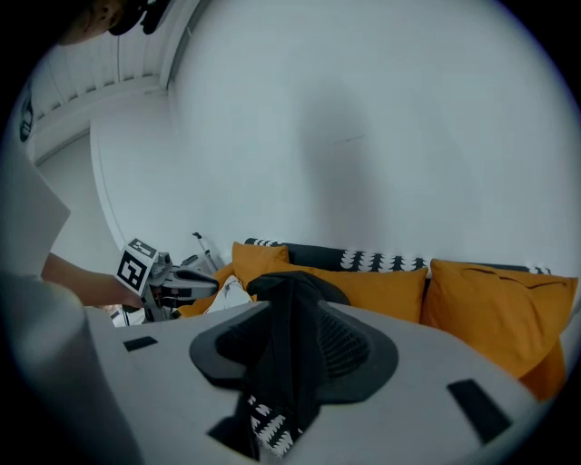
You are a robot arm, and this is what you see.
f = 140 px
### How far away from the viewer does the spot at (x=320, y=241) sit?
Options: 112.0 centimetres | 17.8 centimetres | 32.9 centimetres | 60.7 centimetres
60.7 centimetres

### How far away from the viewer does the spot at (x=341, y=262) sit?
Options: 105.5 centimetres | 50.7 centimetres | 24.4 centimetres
50.7 centimetres

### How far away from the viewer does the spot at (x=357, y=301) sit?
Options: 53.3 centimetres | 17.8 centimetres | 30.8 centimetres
30.8 centimetres

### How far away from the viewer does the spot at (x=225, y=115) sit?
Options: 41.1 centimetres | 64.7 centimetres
64.7 centimetres

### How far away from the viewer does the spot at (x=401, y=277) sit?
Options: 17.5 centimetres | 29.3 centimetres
29.3 centimetres

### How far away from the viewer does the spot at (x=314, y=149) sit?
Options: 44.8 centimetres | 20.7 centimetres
44.8 centimetres

